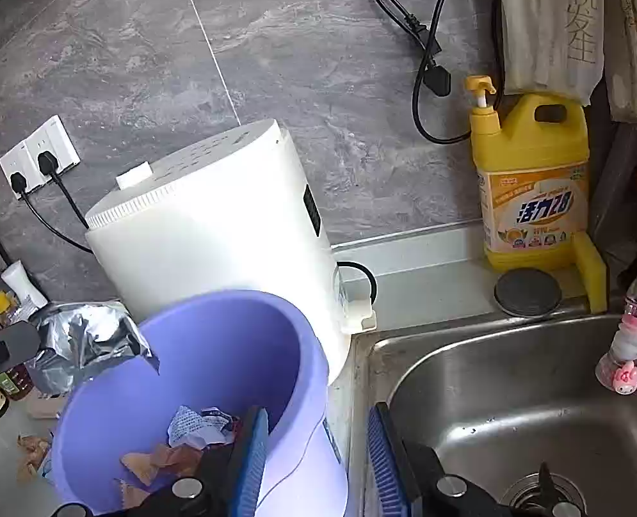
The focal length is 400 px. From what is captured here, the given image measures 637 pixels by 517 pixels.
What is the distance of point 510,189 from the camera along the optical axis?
15.70 inches

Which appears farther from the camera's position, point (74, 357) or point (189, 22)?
point (189, 22)

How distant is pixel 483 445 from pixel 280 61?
21.16 inches

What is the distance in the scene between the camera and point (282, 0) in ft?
1.284

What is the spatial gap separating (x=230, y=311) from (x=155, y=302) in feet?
0.263

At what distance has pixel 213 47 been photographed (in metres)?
0.427

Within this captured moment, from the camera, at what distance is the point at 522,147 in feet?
1.225

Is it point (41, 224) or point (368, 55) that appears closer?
point (368, 55)

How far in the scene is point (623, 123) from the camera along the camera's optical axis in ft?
1.189

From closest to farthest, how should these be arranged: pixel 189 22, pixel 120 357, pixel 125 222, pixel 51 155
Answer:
pixel 120 357 → pixel 125 222 → pixel 189 22 → pixel 51 155

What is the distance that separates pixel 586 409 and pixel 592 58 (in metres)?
0.427

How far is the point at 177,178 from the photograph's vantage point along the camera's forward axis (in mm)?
283

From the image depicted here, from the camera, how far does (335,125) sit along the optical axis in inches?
18.45

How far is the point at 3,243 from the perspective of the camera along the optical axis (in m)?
0.608

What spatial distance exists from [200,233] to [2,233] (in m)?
0.615

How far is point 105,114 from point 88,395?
40.8cm

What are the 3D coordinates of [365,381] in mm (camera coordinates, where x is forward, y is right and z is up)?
(393, 49, -126)

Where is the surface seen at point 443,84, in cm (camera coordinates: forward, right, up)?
(38.7, 13.5, 19.5)

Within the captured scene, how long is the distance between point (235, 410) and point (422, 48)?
42.3 cm

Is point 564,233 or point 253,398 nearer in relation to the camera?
point 253,398

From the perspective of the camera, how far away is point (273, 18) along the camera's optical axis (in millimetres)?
404

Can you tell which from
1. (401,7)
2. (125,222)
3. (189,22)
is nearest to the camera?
(125,222)

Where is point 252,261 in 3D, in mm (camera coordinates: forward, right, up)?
(309, -52, -2)
